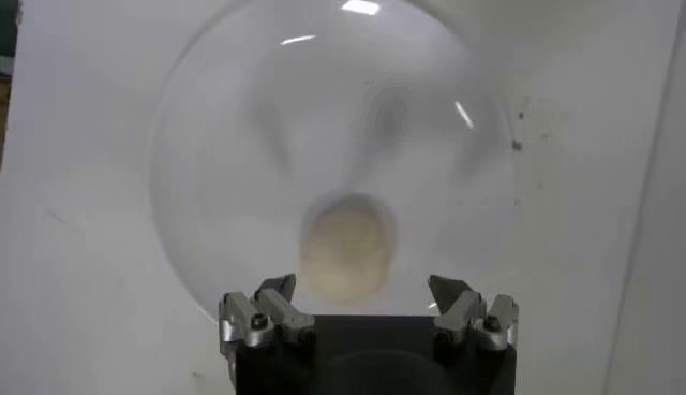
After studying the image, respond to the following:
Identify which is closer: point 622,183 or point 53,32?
point 53,32

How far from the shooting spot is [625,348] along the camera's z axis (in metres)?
0.37

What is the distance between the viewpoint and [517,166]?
347mm

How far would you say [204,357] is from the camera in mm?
320

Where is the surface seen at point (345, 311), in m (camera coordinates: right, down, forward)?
(-0.001, 0.107, 0.333)

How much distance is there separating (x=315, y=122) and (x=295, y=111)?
21mm

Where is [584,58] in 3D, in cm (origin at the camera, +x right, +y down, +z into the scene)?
(23.7, -14.0, 34.6)

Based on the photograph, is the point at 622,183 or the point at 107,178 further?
the point at 622,183

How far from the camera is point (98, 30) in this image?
0.966 feet

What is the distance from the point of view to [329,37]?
0.30 m

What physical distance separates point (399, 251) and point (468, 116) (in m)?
0.14

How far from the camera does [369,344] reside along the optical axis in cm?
14.4

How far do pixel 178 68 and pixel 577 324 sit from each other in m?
0.45

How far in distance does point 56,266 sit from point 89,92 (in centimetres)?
15.2

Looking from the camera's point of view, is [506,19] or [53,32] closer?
[53,32]

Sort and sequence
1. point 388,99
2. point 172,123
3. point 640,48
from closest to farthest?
point 172,123, point 388,99, point 640,48

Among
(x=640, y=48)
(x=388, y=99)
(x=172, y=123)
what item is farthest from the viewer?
(x=640, y=48)

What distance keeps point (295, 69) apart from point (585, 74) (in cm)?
28.7

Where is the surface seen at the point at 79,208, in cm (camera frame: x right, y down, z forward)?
(-23.1, 0.8, 30.1)

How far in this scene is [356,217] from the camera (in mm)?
326

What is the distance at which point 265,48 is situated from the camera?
297 millimetres

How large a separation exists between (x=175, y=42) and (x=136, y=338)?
263 mm

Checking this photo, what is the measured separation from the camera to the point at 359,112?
320mm
